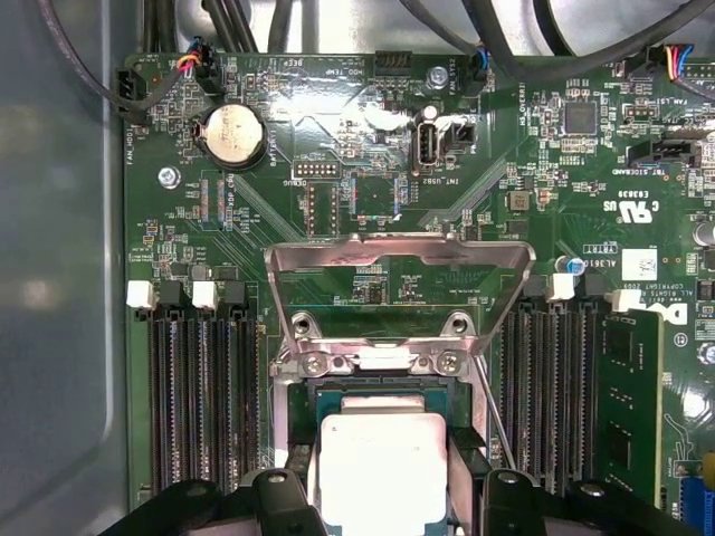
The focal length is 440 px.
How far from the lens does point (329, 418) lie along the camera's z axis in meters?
0.15

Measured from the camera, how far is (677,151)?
0.498 ft

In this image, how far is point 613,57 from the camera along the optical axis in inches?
5.97

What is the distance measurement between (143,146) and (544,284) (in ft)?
0.49

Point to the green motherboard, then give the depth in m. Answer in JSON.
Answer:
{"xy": [369, 190], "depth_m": 0.158}

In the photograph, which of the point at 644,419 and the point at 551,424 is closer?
the point at 644,419

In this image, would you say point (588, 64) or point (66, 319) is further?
point (588, 64)

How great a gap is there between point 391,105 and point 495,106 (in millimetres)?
37

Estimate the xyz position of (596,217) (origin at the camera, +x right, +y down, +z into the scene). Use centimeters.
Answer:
(8.7, -2.0, 16.0)

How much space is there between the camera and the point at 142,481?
0.515ft

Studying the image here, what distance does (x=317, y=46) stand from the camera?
0.558 ft

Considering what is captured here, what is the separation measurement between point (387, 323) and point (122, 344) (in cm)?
9.4

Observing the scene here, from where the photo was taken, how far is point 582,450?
0.16m

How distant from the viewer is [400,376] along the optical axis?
0.509ft

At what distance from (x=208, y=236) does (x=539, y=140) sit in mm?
124

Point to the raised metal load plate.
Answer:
(391, 248)

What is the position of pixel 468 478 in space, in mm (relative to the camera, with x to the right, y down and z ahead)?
(29, 54, 115)

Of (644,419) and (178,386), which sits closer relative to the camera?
(644,419)

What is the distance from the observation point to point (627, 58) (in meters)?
0.16
